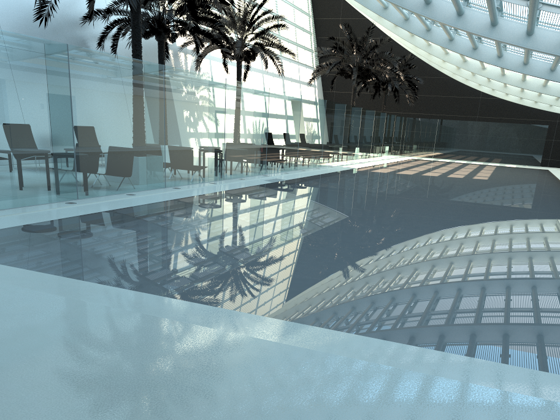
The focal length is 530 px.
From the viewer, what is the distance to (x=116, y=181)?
37.1ft

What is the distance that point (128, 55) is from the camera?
862 inches

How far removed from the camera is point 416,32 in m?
22.1

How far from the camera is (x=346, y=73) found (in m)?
31.0

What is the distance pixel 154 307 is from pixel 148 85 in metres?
8.36

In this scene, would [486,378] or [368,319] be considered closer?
[486,378]

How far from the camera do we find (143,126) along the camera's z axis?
1203 cm

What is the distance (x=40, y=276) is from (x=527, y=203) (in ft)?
43.5

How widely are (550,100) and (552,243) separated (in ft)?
83.6

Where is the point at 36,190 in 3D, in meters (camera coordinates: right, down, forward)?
(-4.15, -0.31, 9.42)

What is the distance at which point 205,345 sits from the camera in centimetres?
381

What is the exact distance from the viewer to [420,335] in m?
4.38

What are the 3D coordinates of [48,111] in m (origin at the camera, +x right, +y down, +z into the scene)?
(-3.92, -1.62, 9.61)

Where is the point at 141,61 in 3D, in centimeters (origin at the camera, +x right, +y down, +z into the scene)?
(-284, -299, 1182)

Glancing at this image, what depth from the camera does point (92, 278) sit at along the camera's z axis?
5.48 meters

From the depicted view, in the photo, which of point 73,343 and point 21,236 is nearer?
point 73,343

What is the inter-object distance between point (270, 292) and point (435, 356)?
1.94 m

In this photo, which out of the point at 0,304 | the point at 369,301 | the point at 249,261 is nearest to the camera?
the point at 0,304

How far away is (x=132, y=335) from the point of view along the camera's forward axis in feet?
12.9

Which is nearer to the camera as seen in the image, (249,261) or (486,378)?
(486,378)

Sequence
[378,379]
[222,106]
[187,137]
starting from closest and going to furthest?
[378,379]
[187,137]
[222,106]

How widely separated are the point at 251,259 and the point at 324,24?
38747mm

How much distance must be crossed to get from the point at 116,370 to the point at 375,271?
3806 millimetres
